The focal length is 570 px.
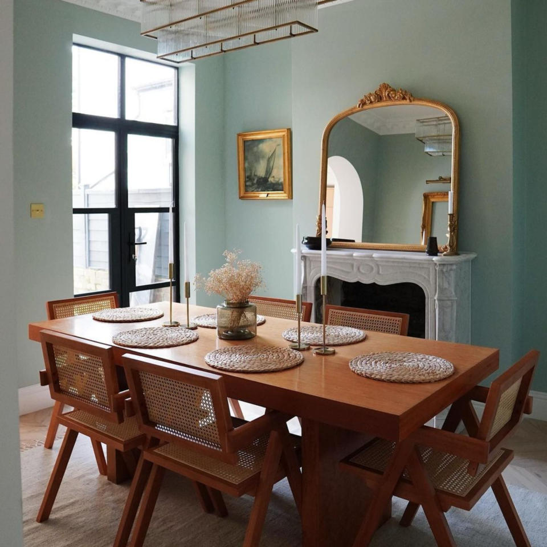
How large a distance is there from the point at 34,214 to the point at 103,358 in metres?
2.24

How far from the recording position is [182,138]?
535 centimetres

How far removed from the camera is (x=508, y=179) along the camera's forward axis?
366 cm

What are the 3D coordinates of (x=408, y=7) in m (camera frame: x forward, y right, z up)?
(3.93, 0.93, 1.82)

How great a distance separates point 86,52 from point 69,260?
167cm

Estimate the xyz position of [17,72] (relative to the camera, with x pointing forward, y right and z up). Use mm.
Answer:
(3941, -1762, 1385)

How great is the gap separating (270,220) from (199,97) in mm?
1301

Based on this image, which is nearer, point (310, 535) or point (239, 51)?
point (310, 535)

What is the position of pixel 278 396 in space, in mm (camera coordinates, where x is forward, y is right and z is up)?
(1979, 17, -424)

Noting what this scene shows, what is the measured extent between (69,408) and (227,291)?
6.94 feet

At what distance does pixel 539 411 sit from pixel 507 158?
5.62ft

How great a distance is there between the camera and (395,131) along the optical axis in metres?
4.07

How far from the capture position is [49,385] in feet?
8.20

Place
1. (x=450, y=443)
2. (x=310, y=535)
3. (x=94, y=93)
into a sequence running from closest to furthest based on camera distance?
(x=450, y=443) < (x=310, y=535) < (x=94, y=93)

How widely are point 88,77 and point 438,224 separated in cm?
295

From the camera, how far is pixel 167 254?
5.32 meters

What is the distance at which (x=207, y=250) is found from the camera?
5480 mm

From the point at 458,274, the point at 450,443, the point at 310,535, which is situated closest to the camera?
the point at 450,443

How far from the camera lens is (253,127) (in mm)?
5262

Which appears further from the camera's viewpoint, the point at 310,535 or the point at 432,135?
the point at 432,135

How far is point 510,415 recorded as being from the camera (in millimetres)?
2057

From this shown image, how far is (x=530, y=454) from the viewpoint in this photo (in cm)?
334
